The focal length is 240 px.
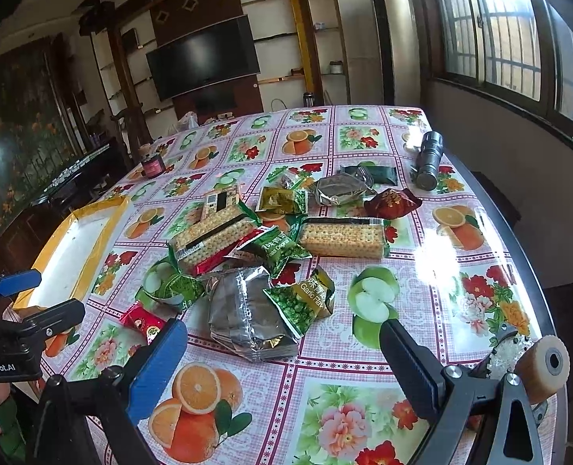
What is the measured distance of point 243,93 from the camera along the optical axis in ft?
7.260

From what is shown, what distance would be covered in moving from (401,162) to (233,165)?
0.327m

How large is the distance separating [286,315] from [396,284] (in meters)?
0.108

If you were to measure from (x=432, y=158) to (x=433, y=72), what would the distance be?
74.61 inches

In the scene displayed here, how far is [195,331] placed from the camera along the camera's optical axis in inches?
7.88

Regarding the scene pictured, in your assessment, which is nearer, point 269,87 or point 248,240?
point 248,240

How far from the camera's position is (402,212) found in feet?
0.848

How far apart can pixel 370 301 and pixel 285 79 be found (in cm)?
245.3

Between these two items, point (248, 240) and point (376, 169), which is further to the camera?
point (376, 169)

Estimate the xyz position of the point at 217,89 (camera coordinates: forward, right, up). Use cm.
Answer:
(219.5, -71.5, 154.3)

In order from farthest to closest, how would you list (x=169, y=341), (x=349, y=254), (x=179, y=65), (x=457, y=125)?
(x=179, y=65) > (x=457, y=125) > (x=349, y=254) > (x=169, y=341)

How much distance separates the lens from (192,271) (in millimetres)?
245

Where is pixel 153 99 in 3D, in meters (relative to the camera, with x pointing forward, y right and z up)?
(2.284, -1.565, 1.642)

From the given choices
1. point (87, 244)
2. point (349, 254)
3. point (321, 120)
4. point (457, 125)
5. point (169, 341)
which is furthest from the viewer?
point (457, 125)

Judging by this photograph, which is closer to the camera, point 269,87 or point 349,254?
point 349,254

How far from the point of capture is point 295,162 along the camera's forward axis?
442 millimetres

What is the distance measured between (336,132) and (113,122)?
134.31 inches

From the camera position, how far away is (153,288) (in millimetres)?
249

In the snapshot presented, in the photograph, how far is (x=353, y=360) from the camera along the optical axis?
0.160 m

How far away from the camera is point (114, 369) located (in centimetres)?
5.9

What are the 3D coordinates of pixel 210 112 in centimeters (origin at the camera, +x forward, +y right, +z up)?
(238.9, -83.5, 135.6)

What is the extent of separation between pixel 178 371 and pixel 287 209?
0.752ft

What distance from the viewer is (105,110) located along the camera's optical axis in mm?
2331
